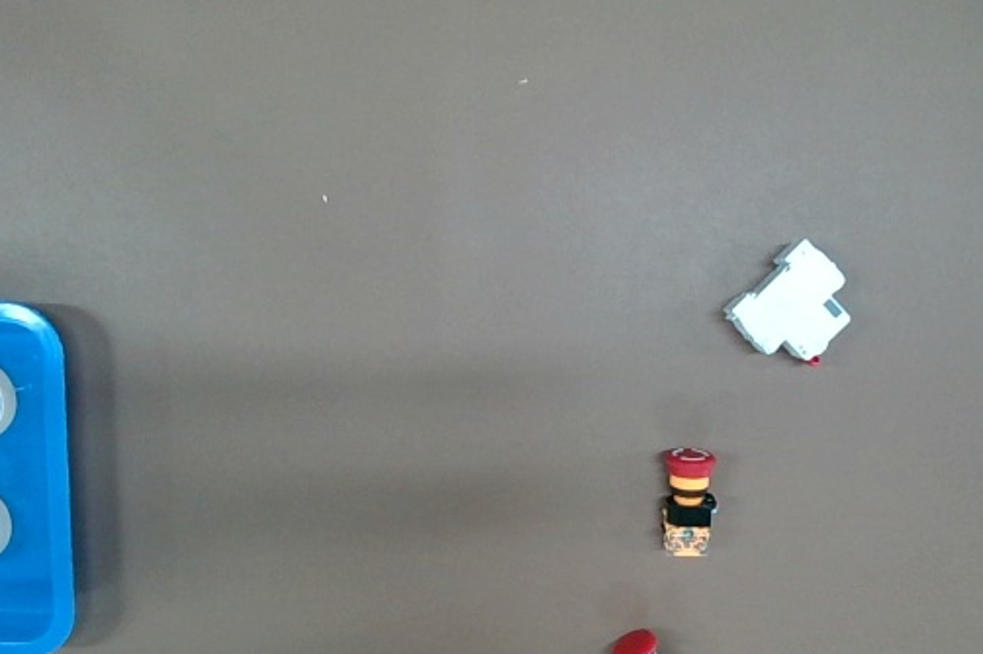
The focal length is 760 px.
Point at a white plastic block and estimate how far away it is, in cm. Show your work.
Location: (792, 314)
Edge pixels: (756, 347), (837, 268)
Apparent span = √((837 - 756)² + (347 - 268)²) = 113 px
Physical span ≈ 8.0 cm
Depth = focal length · physical span / apparent span = 760 · 8.0 / 113 = 53.8 cm
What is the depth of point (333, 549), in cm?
58.9
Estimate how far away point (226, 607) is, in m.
0.59
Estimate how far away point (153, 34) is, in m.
0.53
